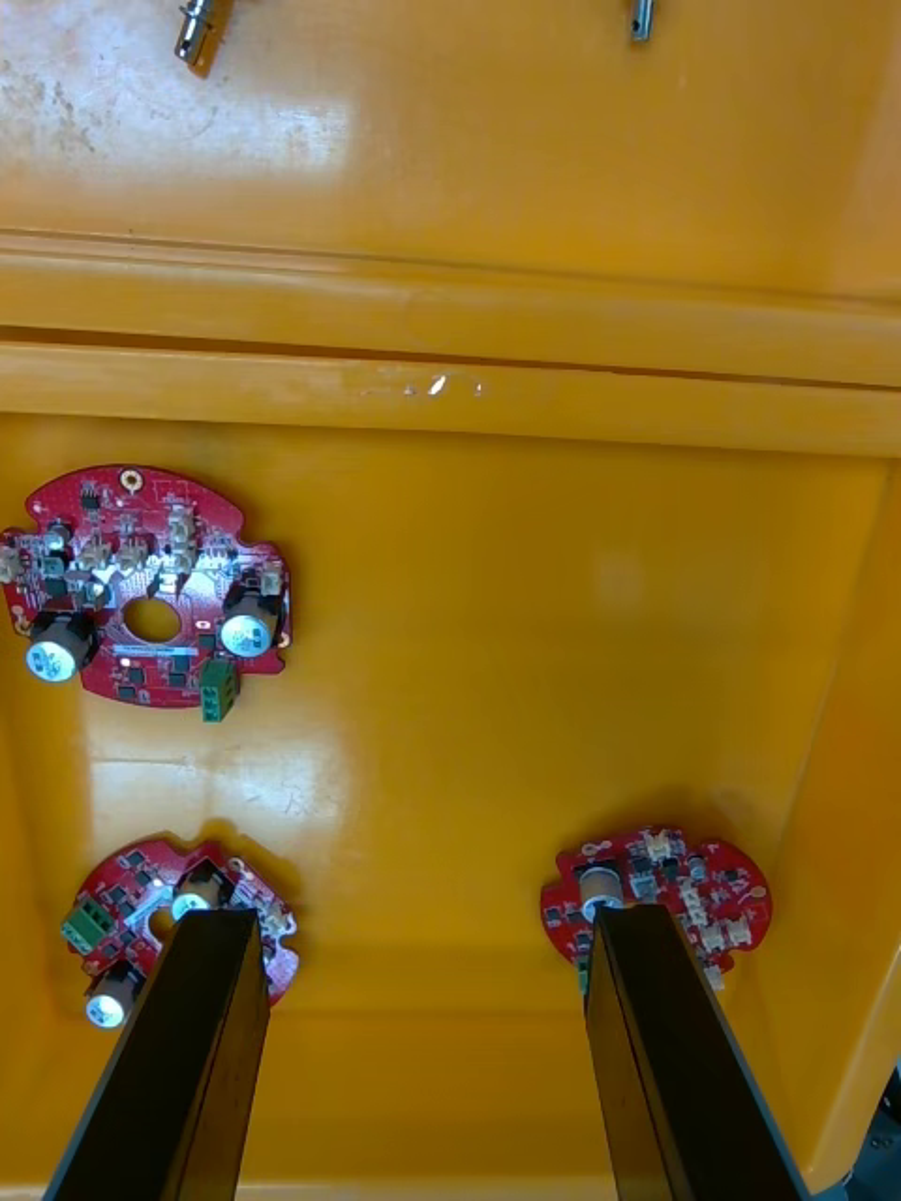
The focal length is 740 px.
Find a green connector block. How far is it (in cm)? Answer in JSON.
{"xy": [216, 682], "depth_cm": 24.1}
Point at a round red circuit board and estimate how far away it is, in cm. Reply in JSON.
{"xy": [126, 890], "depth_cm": 28.7}
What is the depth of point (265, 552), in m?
0.229
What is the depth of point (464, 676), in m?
0.262
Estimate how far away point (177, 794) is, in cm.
27.6
